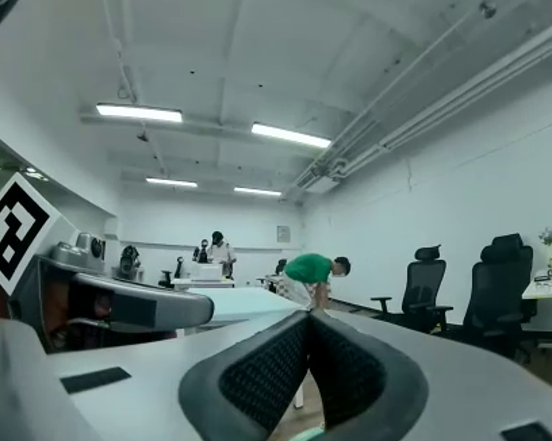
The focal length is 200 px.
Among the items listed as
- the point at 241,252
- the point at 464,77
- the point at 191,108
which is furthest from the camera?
the point at 241,252

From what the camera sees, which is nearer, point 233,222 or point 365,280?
point 365,280

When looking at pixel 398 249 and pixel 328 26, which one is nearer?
pixel 328 26

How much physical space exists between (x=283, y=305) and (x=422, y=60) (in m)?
3.185

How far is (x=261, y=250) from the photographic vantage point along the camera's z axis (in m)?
6.086

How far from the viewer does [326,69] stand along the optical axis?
7.898 feet

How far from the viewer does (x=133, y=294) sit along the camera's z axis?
0.123 m

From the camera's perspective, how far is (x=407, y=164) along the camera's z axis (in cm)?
281.9

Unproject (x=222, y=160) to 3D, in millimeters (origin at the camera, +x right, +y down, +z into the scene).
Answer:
(-1303, -1425, 4802)

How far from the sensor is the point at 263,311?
1203 mm

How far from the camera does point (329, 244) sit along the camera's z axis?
505.4 centimetres

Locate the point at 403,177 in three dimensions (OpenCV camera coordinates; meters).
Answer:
(2.093, -0.699, 2.911)

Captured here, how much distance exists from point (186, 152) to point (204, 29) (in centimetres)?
292.0

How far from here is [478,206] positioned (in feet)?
5.607

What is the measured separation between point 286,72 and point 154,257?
537.6cm

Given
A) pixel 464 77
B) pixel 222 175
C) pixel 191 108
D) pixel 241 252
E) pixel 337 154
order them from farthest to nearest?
pixel 241 252, pixel 222 175, pixel 337 154, pixel 191 108, pixel 464 77

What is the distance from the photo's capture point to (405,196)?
112.78 inches

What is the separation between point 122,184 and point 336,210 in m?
5.976

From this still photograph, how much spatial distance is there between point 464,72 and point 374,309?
13.566 feet

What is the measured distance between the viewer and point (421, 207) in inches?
100.53

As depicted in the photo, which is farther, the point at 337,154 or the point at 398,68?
the point at 337,154

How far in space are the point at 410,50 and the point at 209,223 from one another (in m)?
5.912

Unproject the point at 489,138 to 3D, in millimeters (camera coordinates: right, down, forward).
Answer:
(2485, -963, 1522)
